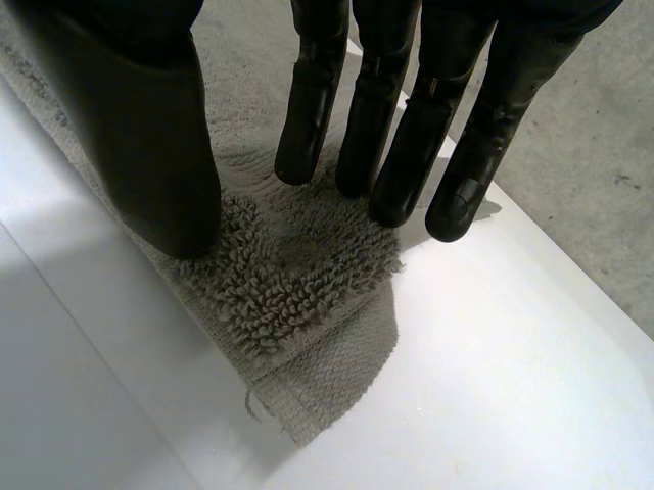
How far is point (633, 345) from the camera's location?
426 millimetres

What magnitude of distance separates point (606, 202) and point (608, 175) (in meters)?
0.034

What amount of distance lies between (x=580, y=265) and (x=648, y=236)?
0.079 meters

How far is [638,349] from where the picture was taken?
43.0 cm

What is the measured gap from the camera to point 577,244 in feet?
1.710

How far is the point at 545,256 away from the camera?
1.484ft

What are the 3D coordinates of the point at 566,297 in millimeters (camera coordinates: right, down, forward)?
(239, 55, 392)

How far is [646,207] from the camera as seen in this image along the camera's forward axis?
47.6 centimetres

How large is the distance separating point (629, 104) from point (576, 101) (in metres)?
0.053

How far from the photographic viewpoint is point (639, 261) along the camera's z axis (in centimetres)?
49.4

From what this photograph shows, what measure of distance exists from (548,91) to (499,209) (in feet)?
0.547

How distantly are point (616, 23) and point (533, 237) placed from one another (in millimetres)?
251

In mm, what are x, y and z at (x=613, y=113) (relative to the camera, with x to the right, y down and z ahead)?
(340, -150, 466)

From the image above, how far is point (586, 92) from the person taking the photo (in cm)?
47.4

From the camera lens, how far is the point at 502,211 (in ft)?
1.539

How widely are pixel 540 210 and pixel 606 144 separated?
10.6 centimetres

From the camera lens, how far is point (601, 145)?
480mm

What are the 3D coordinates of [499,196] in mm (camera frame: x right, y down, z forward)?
(226, -58, 515)
